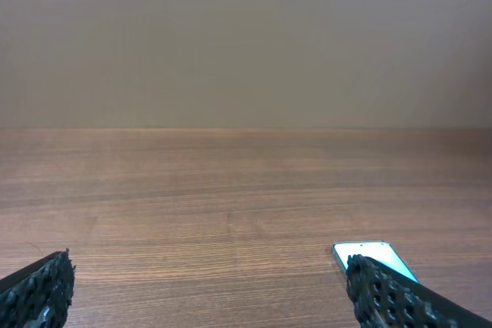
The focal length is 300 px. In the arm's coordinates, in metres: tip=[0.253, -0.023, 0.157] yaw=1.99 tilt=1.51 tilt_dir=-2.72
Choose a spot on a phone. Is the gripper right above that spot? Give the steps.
Phone: pixel (376, 250)
Going straight down, the gripper lands: below the picture
Error right in the picture ≈ 0.190 m
Error up in the picture ≈ 0.177 m
Picture right, in the arm's axes = (cos(yaw), sin(yaw)) = (cos(1.99), sin(1.99)) = (-0.407, 0.913)
Picture up, in the arm's axes = (-sin(yaw), cos(yaw)) = (-0.913, -0.407)
Move = error right × picture right + error up × picture up = 0.190 × (-0.407, 0.913) + 0.177 × (-0.913, -0.407) = (-0.239, 0.101) m
New position = tip + move = (0.253, -0.023) + (-0.239, 0.101) = (0.014, 0.078) m
Distance to move = √((-0.239)² + 0.101²) = 0.259 m
Lined up (within 0.02 m)? 0.259 ≥ 0.02, so no
